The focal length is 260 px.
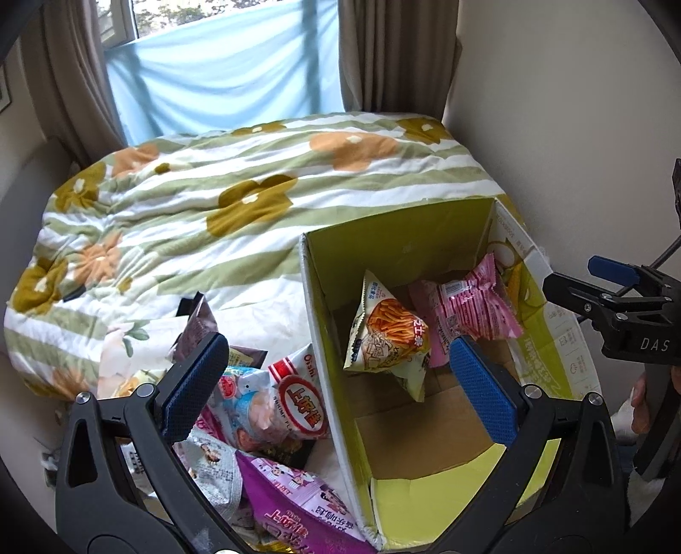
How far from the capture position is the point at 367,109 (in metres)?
1.154

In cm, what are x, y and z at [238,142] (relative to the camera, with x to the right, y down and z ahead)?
(-39.4, -45.8, 89.8)

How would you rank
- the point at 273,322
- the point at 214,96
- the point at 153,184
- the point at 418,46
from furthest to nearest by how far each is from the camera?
the point at 214,96, the point at 418,46, the point at 153,184, the point at 273,322

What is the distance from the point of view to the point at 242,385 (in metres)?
0.222

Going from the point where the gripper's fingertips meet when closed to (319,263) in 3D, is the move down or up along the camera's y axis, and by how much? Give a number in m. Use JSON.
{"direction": "up", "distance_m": 0.032}

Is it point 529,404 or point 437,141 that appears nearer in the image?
point 529,404

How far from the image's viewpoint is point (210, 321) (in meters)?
0.276

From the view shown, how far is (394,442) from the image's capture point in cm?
24.0

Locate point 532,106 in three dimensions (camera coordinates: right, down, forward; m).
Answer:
(0.661, -0.532, 0.605)

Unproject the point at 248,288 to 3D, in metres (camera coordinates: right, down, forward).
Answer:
(-0.213, 0.064, 0.584)

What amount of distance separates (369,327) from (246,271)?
0.429 meters

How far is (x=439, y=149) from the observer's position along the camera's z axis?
877 mm

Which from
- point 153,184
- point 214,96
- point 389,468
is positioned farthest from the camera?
point 214,96

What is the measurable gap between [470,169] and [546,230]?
0.347 m

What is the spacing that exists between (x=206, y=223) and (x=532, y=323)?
78.7 centimetres

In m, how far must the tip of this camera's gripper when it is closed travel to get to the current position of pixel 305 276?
0.110

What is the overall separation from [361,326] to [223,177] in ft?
2.480

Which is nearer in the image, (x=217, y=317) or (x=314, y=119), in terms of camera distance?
(x=217, y=317)

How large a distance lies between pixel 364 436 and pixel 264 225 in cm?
55.2

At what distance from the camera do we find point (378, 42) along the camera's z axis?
85.7 cm

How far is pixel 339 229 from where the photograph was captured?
0.894 feet

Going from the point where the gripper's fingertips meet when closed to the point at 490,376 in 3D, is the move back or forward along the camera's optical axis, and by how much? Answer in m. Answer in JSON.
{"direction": "back", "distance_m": 0.055}

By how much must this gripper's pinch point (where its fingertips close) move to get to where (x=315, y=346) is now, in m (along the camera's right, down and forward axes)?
(-0.019, 0.032, 0.068)

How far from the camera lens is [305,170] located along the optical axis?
2.600 feet

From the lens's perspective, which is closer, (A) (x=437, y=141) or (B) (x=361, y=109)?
(A) (x=437, y=141)

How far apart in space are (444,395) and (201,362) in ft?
0.923

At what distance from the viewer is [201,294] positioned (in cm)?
28.6
